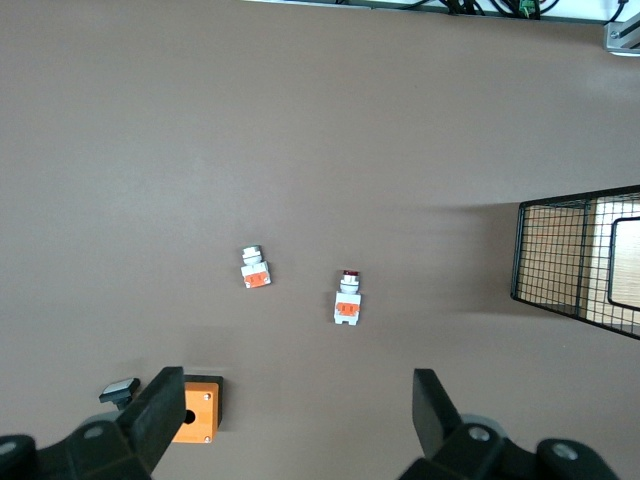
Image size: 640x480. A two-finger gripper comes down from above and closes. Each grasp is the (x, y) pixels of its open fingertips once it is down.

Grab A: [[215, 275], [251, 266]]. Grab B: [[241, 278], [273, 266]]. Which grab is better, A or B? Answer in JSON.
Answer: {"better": "B", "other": "finger_hits_object"}

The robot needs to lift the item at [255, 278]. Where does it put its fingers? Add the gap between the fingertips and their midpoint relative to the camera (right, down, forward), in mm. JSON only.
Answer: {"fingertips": [[237, 271], [273, 260]], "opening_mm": 58, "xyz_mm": [-106, 34, 611]}

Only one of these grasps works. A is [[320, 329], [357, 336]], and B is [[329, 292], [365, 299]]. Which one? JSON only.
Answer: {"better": "B", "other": "misses"}

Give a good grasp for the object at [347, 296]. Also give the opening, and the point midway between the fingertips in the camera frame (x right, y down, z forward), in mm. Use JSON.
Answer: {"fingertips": [[329, 294], [365, 297]], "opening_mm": 57, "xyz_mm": [38, 82, 615]}

